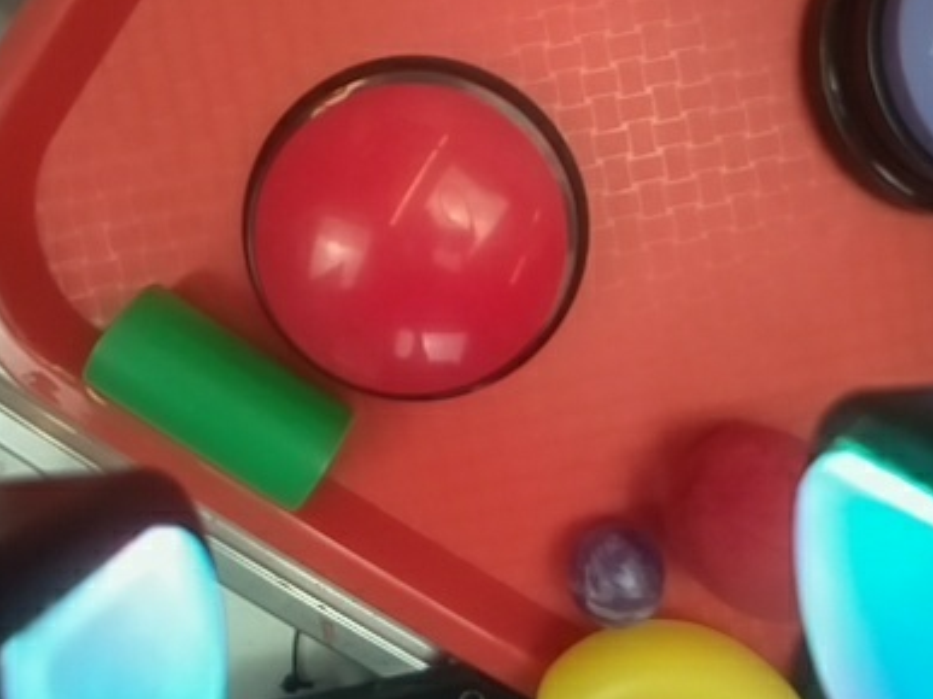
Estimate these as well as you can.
[request] To touch the yellow banana and then the pink button at (x=415, y=203), should the gripper travel to the right or left?
A) left B) right
[reply] A
[request] When adding a border on one side to centre the yellow banana, which side is left without a border, left or right?
A) right B) left
[reply] B
[request] If the photo is revealed on screen with an upward wipe, which of the yellow banana or the pink button at (x=415, y=203) shows up first?
A) the pink button B) the yellow banana
[reply] B
